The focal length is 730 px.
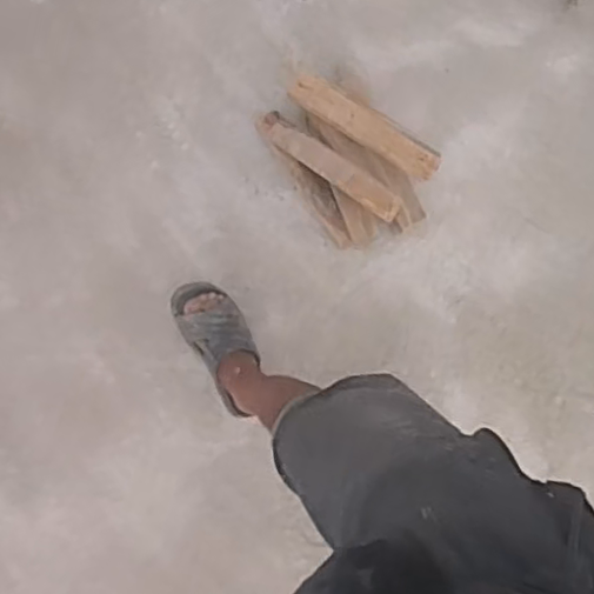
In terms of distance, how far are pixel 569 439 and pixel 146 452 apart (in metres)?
0.853

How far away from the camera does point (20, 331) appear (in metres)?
1.655

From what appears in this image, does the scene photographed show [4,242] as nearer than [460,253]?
No

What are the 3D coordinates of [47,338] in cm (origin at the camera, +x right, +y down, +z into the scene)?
(-52.2, 7.7, 164.8)

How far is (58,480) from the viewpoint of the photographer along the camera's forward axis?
1.606 meters

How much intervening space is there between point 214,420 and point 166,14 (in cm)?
88.4

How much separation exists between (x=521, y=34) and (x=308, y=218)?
2.017ft

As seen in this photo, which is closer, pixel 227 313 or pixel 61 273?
pixel 227 313

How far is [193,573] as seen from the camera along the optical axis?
157.9 centimetres

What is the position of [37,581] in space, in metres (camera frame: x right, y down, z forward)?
(-0.498, 0.544, 1.588)

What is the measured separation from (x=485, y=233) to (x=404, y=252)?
17.5cm

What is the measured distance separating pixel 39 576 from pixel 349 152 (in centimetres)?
103.5

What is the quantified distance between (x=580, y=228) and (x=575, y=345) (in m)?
0.242

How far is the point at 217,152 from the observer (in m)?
1.580

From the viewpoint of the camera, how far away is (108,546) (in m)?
1.587

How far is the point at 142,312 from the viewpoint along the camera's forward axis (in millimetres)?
1619

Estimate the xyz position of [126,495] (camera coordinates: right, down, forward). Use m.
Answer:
(-0.333, 0.387, 1.582)

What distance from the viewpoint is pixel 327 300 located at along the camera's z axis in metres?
1.520

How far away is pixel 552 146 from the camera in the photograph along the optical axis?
1.470m

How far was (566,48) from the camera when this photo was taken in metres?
1.466

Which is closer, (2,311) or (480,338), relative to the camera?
(480,338)
